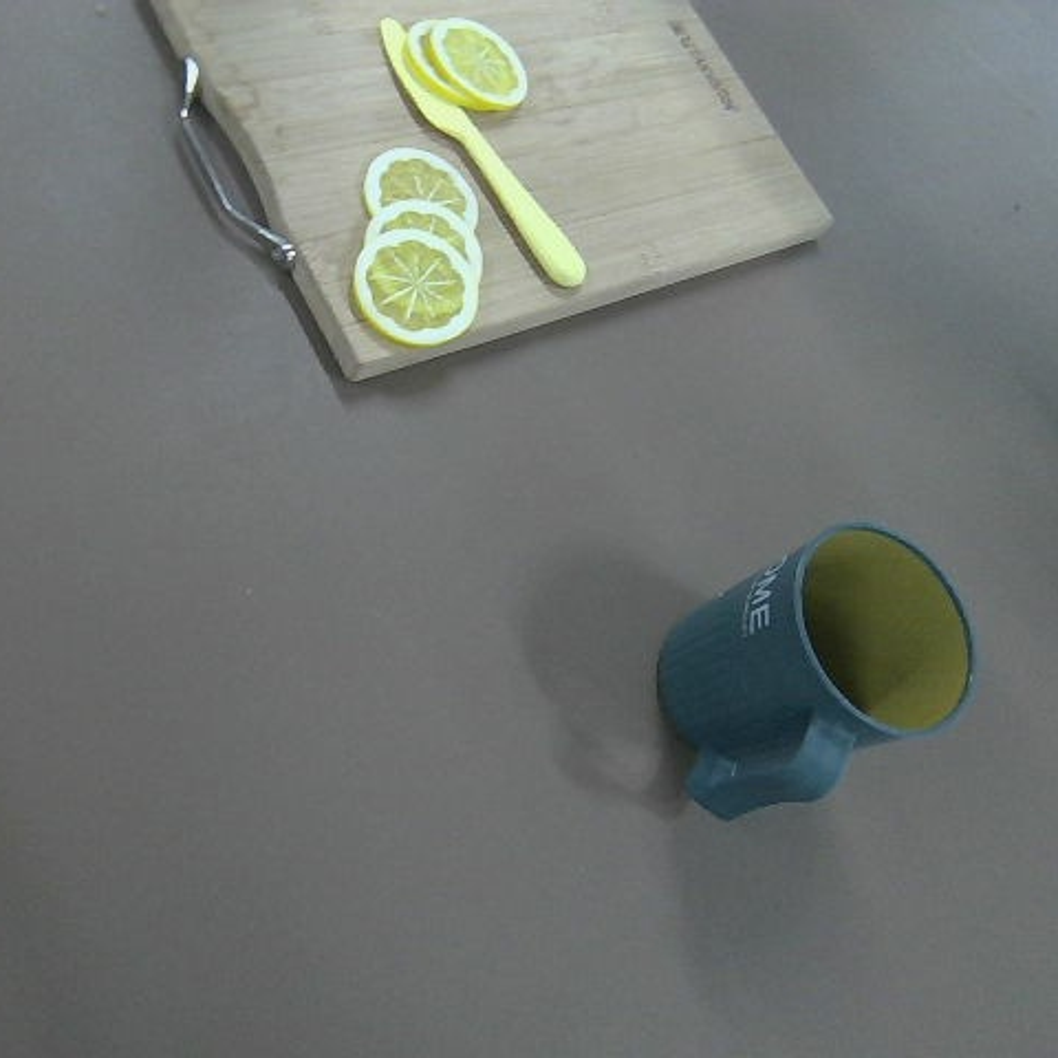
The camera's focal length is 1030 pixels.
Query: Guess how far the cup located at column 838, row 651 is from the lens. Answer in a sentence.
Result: The range from the camera to the cup located at column 838, row 651 is 17.5 inches.
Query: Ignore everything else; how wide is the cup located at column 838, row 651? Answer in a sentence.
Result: The cup located at column 838, row 651 is approximately 2.9 inches in width.
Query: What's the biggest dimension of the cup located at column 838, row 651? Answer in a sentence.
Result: The longest measurement of the cup located at column 838, row 651 is around 4.7 inches.
